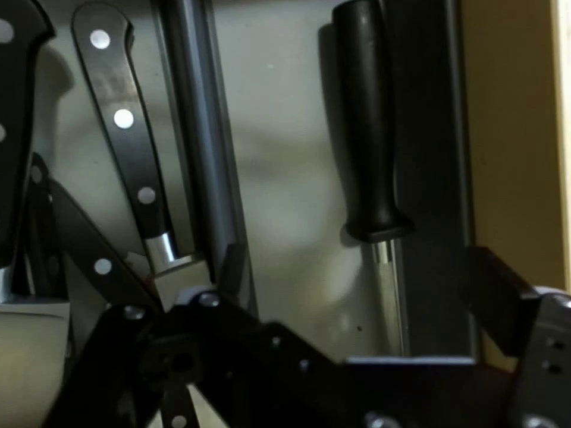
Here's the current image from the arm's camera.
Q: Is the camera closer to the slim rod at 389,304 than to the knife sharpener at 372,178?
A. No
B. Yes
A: A
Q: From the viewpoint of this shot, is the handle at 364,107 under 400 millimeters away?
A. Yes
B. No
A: A
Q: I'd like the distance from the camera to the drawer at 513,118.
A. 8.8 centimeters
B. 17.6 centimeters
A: B
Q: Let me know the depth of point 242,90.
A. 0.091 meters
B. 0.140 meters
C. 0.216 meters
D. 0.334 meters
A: C
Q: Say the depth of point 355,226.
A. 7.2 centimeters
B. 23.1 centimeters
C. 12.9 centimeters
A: B
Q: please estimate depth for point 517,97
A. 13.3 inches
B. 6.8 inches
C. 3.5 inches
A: B
